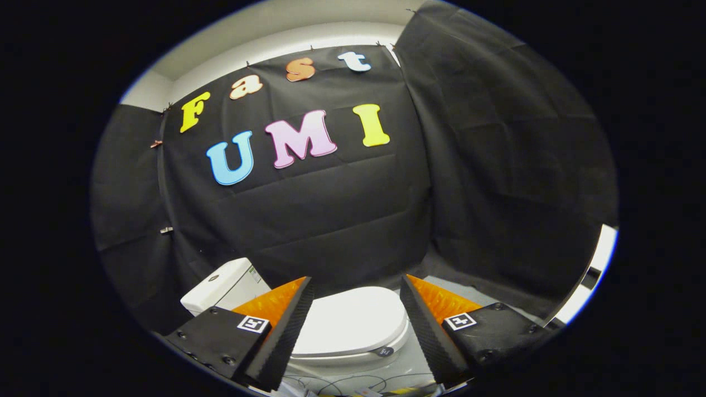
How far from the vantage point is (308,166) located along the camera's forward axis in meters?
0.903

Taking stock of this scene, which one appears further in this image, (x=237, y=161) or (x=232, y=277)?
(x=237, y=161)

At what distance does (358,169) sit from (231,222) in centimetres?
76.5

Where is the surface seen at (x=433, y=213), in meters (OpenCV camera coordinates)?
(0.510, 0.103, 1.077)

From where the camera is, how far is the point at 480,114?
60.9cm

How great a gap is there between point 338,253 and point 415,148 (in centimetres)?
82.7

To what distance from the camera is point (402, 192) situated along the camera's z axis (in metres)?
1.003

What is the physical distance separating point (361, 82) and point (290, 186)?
0.904 m

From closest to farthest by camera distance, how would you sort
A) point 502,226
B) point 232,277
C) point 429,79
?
point 232,277 → point 502,226 → point 429,79

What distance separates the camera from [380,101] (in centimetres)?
99.0

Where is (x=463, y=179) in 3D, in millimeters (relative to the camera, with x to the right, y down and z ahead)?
(578, -120, 836)

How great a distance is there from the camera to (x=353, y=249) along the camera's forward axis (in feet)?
3.147

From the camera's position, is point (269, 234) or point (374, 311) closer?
point (374, 311)

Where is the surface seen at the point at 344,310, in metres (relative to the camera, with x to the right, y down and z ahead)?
(-0.029, 0.394, 0.465)

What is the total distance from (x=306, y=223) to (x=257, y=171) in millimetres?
408

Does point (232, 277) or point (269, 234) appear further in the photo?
point (269, 234)

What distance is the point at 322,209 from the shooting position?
915mm

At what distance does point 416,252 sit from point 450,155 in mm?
716

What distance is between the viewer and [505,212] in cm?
60.7

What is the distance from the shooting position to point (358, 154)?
95.1cm

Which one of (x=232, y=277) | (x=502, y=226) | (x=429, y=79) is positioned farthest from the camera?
(x=429, y=79)

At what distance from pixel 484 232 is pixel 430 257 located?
46.4cm

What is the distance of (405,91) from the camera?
101.6 centimetres
